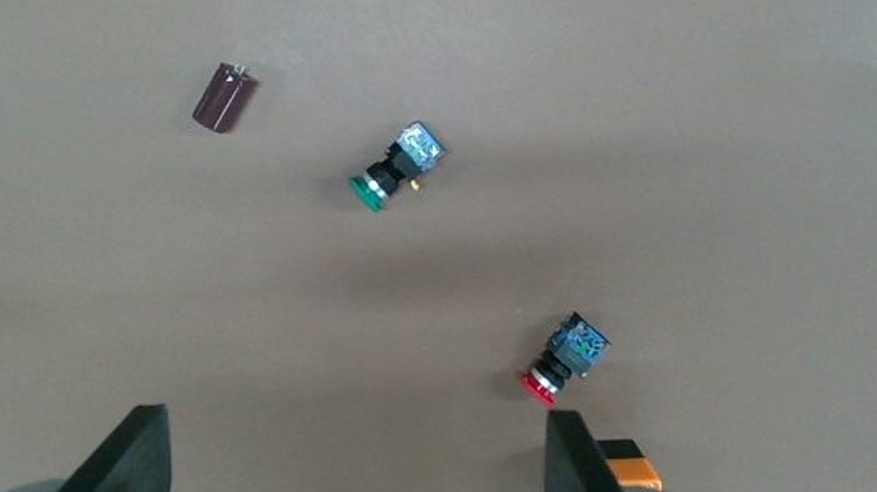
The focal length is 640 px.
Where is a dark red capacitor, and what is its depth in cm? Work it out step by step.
Location: (229, 88)
Opposite edges: (207, 128), (243, 66)
Size in the image = sqrt((243 - 207)^2 + (128 - 66)^2) = 72 px
Real size: about 5.7 cm
Depth = focal length * real size / size in the image = 640 * 5.7 / 72 = 50.7 cm
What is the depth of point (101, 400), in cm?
58.4
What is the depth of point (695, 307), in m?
0.566
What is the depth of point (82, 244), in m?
0.559
